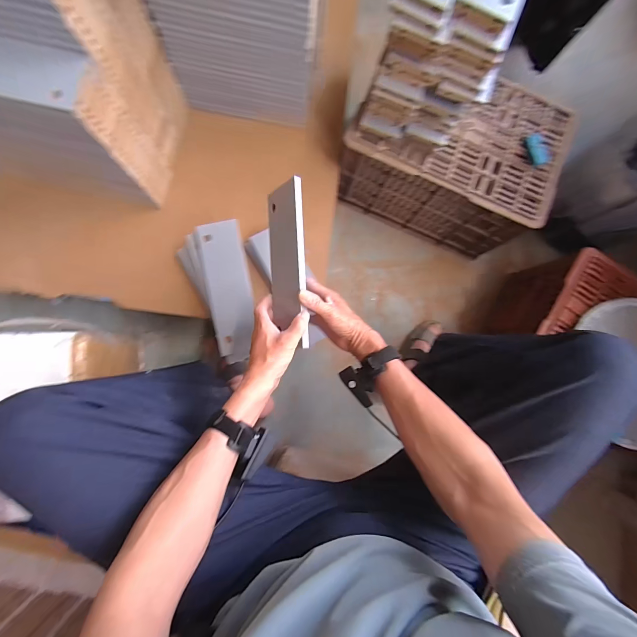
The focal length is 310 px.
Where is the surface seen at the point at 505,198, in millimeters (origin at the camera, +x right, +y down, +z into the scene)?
(391, -250, 638)

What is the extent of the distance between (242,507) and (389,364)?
286mm

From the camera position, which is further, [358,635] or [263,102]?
[263,102]

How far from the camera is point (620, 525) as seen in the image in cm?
78.4

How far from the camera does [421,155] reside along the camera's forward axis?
0.630 m

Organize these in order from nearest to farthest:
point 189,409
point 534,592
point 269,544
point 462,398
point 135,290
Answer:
point 534,592, point 269,544, point 189,409, point 462,398, point 135,290

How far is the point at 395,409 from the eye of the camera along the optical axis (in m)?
0.431

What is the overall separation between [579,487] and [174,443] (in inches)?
43.43

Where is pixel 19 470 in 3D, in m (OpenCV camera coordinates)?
(-0.315, 0.160, 0.322)

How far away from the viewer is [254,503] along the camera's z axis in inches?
16.83

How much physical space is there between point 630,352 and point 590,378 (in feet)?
0.163

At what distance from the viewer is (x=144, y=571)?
11.15 inches

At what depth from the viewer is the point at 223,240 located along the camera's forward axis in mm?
610

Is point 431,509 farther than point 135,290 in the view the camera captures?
No

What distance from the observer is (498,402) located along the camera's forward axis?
482 mm

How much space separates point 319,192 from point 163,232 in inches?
14.49

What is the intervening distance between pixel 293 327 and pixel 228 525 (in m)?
0.274

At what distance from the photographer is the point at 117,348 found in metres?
0.643

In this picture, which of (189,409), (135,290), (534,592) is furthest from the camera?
(135,290)

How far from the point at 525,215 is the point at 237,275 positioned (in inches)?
24.05

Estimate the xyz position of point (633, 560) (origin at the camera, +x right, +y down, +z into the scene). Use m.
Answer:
(0.781, 0.600, 0.756)

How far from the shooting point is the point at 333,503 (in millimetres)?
453

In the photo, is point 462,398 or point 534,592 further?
point 462,398
